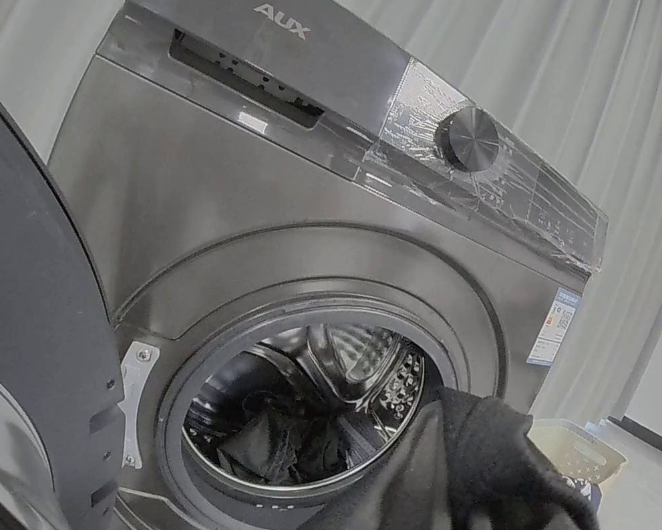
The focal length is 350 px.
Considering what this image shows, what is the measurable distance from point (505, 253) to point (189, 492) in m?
0.409

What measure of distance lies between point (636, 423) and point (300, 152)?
2671 millimetres

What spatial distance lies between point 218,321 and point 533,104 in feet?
3.527

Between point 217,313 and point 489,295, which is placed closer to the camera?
point 217,313

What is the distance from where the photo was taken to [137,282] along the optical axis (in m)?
0.262

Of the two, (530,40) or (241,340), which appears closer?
(241,340)

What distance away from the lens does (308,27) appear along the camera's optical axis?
0.749ft

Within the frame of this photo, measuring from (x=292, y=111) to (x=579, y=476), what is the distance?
1156 mm

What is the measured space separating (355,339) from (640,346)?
206.5cm

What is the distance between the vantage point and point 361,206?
28.0 cm

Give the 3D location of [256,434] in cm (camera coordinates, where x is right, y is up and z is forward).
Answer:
(-12.3, -25.5, 52.7)

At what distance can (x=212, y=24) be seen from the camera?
0.207 meters

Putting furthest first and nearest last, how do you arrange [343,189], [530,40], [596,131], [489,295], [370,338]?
[596,131] > [530,40] > [370,338] > [489,295] > [343,189]

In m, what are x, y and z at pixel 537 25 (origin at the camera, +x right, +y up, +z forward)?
(0.610, 0.775, 0.802)

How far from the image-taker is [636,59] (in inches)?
36.84

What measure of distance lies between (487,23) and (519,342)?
0.910m

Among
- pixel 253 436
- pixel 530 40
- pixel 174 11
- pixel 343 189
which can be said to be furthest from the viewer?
pixel 530 40

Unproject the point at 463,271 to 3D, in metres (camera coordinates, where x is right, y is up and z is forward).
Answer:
(0.129, -0.008, 0.329)

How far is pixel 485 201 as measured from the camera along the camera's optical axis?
0.298 m

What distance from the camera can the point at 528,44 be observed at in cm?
81.8

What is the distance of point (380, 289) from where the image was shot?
0.322 m

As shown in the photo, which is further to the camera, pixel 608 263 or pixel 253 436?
pixel 608 263

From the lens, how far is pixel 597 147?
0.995m
